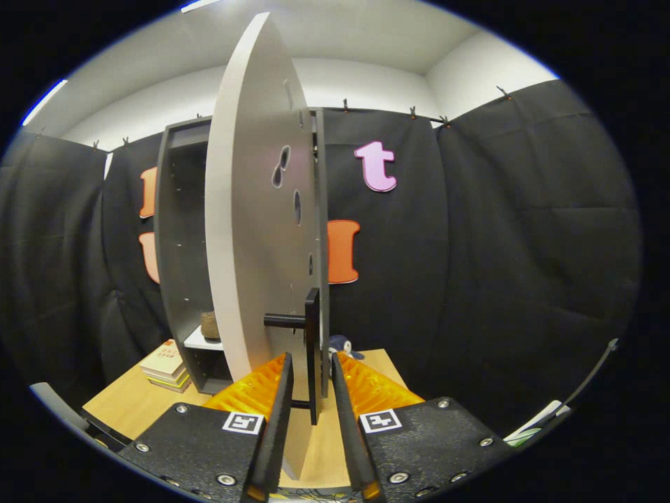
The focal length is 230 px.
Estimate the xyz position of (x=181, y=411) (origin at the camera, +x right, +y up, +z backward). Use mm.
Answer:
(-58, -73, -52)

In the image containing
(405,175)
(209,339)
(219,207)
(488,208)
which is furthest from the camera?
(405,175)

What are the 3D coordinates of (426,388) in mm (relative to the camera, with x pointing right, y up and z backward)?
(549, -864, -997)

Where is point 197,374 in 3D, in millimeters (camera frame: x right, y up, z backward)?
(-352, -369, -435)

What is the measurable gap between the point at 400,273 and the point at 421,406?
943mm

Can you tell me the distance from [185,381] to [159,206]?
643mm

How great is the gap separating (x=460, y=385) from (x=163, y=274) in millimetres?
1270

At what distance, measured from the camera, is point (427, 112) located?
0.946m

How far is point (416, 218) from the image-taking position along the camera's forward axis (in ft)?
3.152

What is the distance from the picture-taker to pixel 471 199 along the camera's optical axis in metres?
0.857

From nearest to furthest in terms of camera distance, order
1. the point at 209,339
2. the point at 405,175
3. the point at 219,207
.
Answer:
the point at 219,207 → the point at 209,339 → the point at 405,175

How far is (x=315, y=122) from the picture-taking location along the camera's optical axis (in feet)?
1.353

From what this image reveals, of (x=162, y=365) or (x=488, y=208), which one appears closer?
(x=162, y=365)

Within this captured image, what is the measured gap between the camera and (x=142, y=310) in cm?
80.8

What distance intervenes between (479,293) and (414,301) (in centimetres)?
30.5

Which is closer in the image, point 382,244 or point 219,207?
point 219,207

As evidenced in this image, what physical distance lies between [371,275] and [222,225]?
894 mm

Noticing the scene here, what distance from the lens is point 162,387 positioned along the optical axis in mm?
472

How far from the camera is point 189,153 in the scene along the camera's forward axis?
1.482 feet

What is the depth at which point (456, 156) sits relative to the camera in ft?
2.936

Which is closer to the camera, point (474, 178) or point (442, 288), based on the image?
point (474, 178)

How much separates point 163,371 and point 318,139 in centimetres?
86.1

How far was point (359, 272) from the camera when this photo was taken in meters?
0.960
